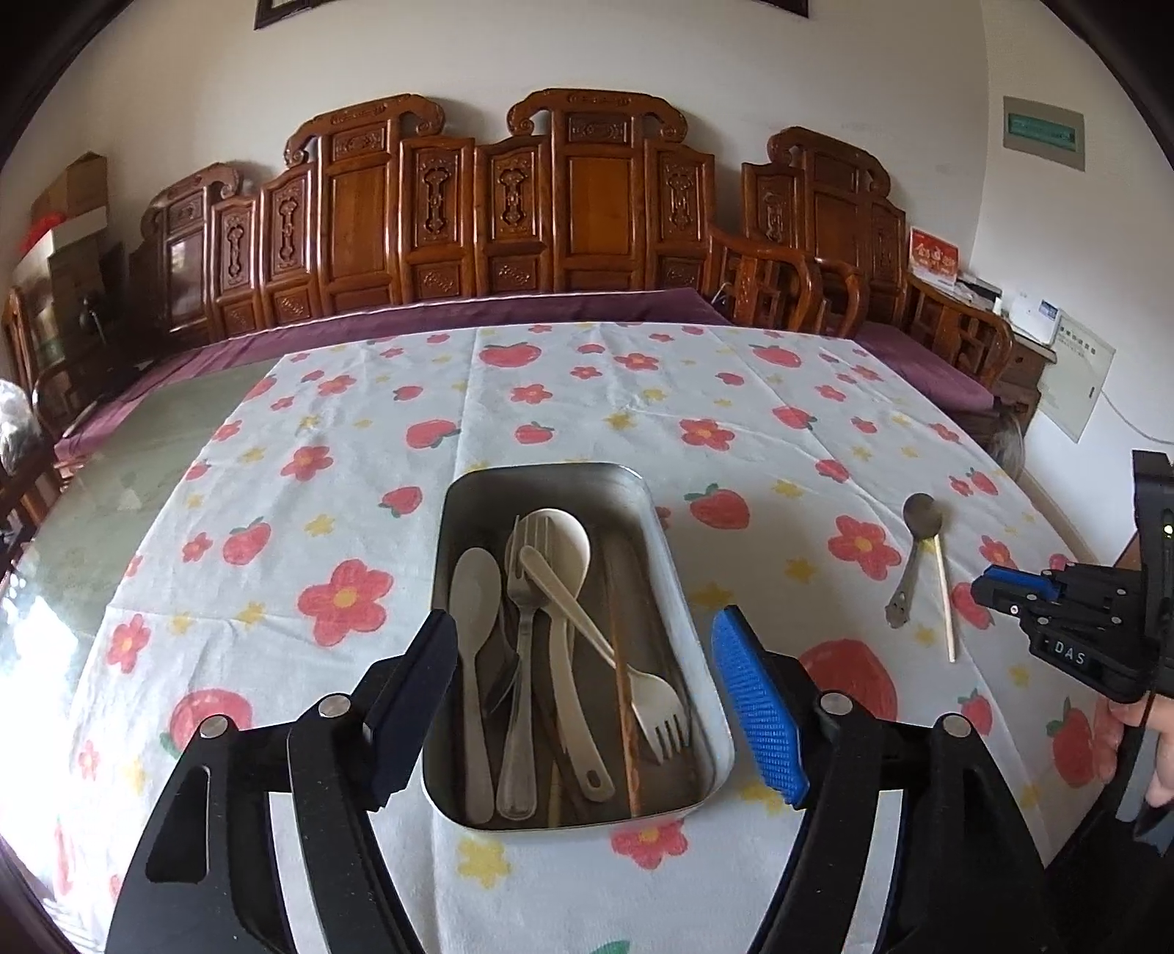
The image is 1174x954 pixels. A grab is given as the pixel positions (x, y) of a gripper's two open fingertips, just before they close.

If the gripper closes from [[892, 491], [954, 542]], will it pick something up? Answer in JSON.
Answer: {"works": true}

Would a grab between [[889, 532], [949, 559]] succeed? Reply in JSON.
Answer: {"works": false, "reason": "misses"}

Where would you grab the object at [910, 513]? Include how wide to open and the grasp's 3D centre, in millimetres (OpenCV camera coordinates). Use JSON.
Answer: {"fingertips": [[884, 498], [955, 538]], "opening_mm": 85, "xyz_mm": [308, 17, 332]}

